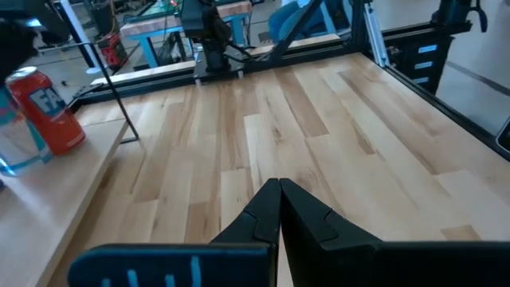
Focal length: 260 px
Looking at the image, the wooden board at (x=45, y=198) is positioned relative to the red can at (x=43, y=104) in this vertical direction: down.
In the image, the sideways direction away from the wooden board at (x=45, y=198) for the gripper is right.
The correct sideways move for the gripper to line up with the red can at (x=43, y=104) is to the left.
